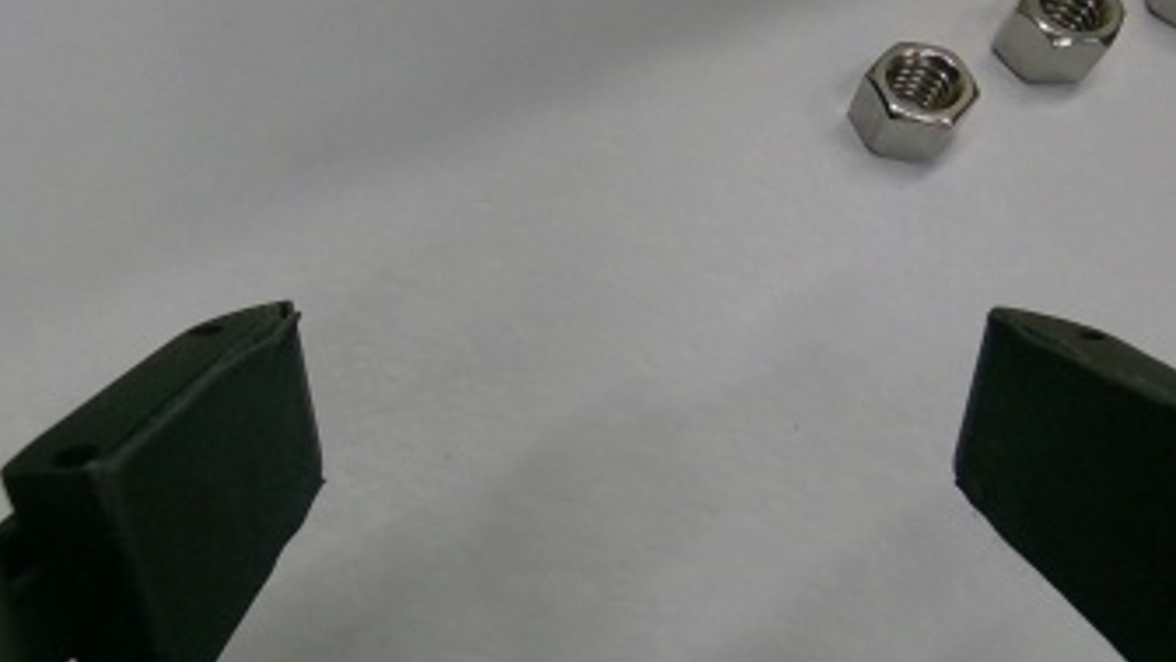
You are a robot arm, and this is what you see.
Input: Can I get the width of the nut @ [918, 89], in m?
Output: 0.021 meters.
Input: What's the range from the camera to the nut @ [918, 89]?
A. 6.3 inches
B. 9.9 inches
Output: A.
